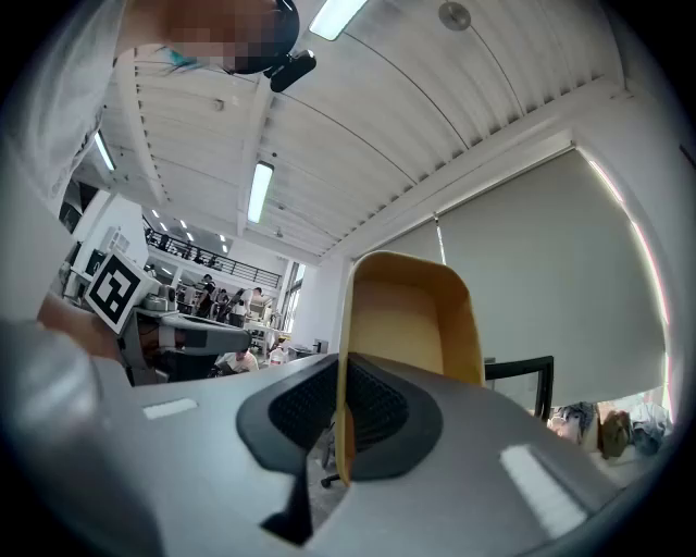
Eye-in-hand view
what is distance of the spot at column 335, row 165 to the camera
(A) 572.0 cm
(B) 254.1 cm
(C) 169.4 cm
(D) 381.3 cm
(C)
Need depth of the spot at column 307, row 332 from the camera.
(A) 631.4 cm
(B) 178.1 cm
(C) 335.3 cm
(C)
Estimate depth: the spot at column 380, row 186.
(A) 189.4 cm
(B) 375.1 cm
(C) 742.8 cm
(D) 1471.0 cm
(A)
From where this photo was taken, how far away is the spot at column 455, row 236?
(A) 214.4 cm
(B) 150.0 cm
(B)
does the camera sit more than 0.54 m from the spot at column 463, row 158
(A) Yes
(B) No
(A)
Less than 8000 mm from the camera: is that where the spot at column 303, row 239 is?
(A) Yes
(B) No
(A)
